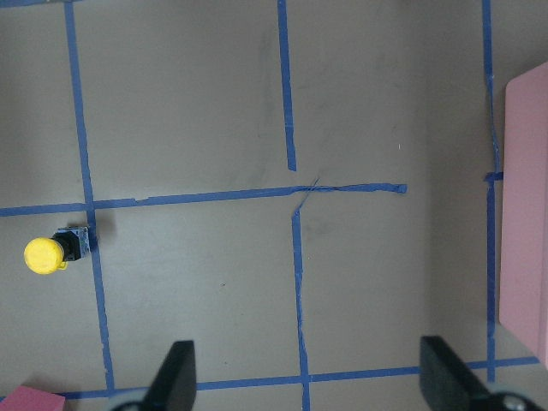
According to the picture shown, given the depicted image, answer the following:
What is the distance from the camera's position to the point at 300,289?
482mm

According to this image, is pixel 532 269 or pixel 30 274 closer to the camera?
pixel 532 269

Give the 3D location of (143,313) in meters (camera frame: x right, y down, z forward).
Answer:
(-0.159, 0.130, 0.481)

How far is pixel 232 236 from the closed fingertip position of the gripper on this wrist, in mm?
321

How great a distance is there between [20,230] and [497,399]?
0.512 metres

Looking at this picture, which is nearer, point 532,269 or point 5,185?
point 532,269

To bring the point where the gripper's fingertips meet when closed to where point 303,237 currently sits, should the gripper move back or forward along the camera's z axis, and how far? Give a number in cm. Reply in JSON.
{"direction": "forward", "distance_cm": 31.5}

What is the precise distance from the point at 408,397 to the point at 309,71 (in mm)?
417

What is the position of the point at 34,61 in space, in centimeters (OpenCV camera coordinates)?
(-27.3, -16.5, 44.9)

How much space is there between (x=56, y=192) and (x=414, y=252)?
43.0 centimetres

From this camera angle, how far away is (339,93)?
0.459 meters

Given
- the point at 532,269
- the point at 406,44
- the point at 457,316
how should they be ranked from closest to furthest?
the point at 532,269 < the point at 406,44 < the point at 457,316

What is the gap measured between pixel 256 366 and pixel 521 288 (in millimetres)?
318

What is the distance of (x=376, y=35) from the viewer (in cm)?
45.4

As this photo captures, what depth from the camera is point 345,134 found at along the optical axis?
18.28 inches

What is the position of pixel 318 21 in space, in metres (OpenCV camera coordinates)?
(0.050, -0.210, 0.451)

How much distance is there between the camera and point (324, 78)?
45.7cm

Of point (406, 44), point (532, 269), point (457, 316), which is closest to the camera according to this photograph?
point (532, 269)

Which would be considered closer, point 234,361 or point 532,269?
point 532,269

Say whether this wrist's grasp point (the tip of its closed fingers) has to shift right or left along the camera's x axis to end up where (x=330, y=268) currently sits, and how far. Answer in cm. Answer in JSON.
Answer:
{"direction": "right", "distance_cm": 5.5}

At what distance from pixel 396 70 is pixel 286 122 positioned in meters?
0.140

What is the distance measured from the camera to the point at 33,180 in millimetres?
463

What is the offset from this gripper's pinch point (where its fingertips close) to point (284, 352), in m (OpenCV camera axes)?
(0.000, 0.121, 0.329)

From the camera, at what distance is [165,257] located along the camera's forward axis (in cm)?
47.5

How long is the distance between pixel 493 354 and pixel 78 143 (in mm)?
564

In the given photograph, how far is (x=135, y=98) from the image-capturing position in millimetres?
456

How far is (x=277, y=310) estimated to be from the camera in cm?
48.4
